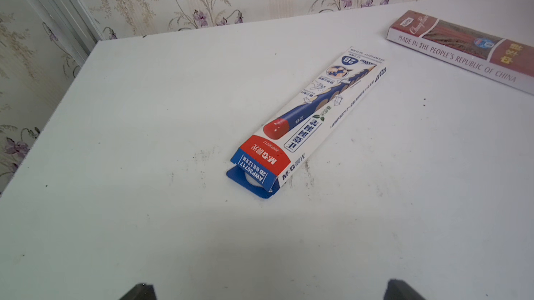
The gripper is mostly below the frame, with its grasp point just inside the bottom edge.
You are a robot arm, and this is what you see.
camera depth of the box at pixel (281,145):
8 inches
